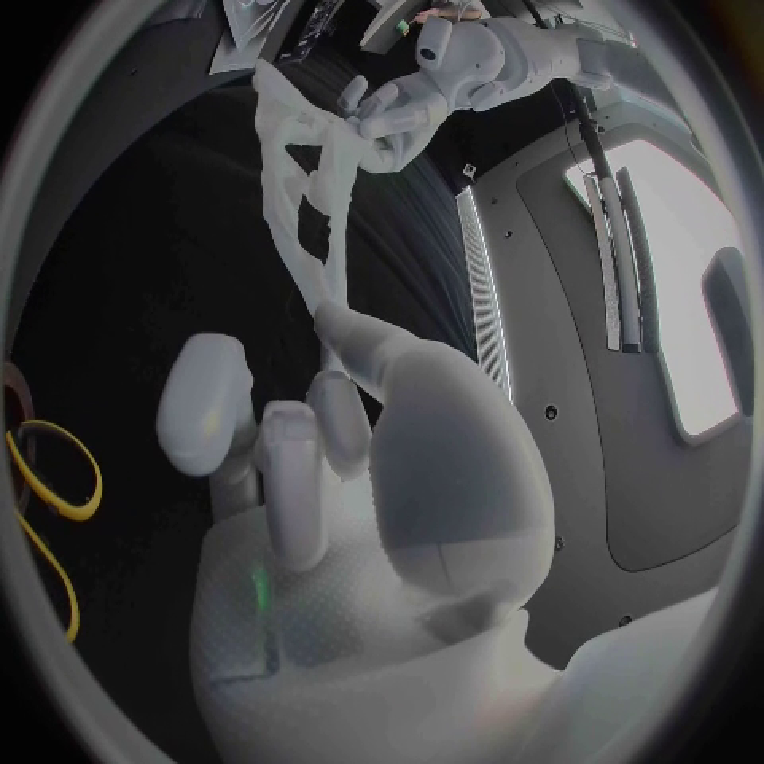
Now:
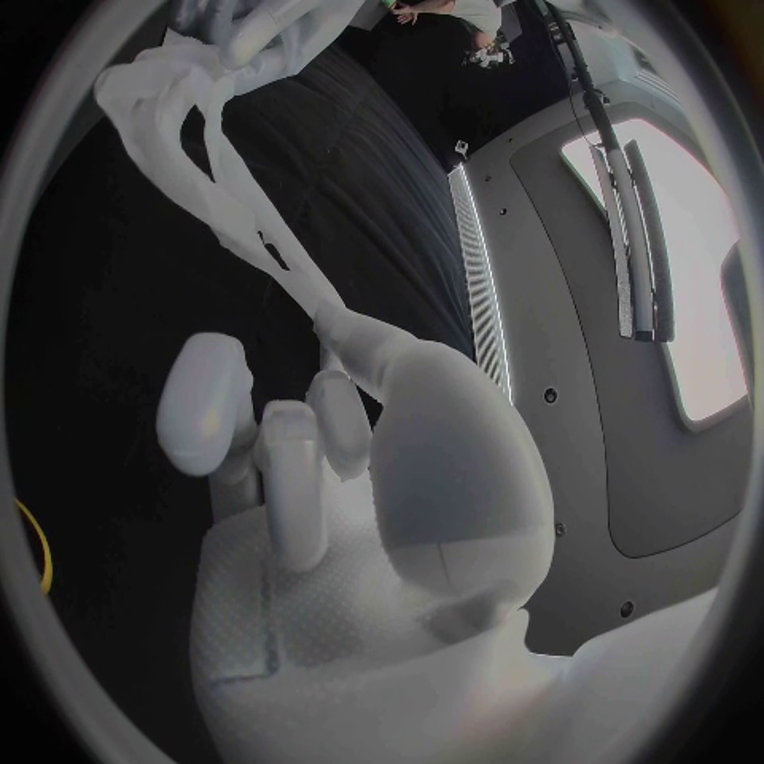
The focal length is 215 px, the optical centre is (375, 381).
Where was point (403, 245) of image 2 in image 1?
[412, 265]
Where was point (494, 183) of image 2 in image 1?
[500, 206]
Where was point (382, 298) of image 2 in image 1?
[392, 313]
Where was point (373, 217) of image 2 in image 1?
[384, 237]
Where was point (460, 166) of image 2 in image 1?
[468, 189]
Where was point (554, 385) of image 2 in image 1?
[555, 402]
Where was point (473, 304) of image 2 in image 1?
[478, 325]
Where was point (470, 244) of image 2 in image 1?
[476, 266]
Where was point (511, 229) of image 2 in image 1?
[515, 252]
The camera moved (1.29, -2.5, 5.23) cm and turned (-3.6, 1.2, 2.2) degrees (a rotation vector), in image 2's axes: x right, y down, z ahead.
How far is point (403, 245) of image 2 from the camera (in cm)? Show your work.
In image 1: (412, 265)
Lens distortion: too large to triangulate
Estimated depth ≈ 99.0 cm
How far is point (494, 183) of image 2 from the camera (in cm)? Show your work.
In image 1: (500, 206)
Lens distortion: too large to triangulate
Estimated depth ≈ 156.2 cm
